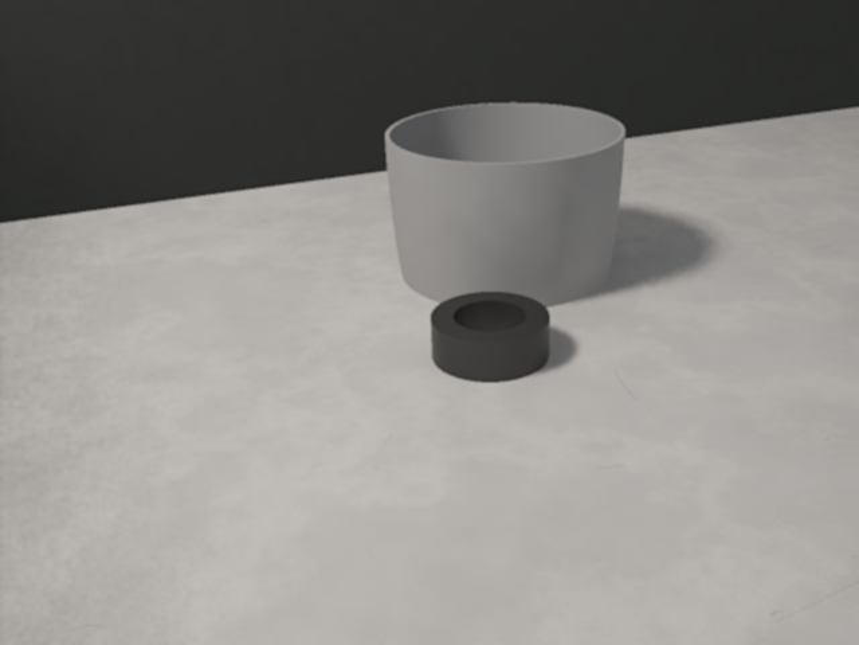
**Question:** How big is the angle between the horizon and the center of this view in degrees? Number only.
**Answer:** 26

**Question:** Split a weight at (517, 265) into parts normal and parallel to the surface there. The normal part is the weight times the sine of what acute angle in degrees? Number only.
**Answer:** 5

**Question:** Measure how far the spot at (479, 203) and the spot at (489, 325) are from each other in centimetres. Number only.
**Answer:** 6

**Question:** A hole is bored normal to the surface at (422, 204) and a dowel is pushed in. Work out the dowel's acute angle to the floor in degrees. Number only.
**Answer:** 2

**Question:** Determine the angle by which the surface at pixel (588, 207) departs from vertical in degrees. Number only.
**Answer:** 2

